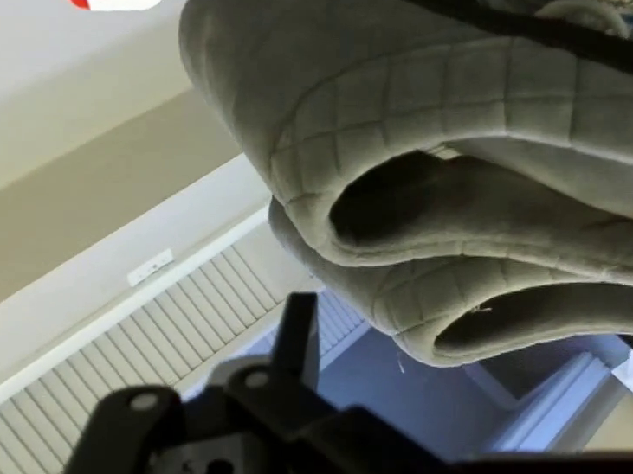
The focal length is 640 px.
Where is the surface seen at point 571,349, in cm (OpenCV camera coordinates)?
(106.4, 46.8, 256.6)

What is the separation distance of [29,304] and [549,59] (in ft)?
4.09

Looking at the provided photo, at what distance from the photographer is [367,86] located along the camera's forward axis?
206 millimetres

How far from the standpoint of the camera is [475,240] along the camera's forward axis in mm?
246

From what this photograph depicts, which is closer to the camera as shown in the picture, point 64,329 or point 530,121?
point 530,121

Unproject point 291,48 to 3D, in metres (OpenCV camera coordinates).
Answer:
(-0.009, -0.068, 0.230)

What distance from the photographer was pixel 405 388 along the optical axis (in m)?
3.00

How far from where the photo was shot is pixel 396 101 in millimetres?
199

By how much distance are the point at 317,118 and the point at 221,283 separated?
4.788 ft

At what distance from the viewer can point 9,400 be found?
4.730 feet

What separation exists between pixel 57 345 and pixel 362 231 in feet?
4.31

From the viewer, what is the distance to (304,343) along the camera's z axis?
131mm

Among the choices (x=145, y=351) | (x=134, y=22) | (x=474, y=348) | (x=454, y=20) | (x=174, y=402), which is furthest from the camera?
(x=145, y=351)

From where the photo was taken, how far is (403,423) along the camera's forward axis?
2928mm

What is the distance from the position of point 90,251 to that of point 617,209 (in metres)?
1.18

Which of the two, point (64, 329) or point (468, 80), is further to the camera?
point (64, 329)

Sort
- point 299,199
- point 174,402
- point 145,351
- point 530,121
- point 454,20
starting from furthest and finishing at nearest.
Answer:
point 145,351
point 299,199
point 454,20
point 530,121
point 174,402

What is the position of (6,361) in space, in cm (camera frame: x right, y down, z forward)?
(-61.4, 24.8, 132.8)

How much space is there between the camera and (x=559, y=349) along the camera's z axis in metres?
2.66

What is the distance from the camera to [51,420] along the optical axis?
1.47 m

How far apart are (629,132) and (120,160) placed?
1306 millimetres

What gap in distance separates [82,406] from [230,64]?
1413 millimetres

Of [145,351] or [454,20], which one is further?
[145,351]
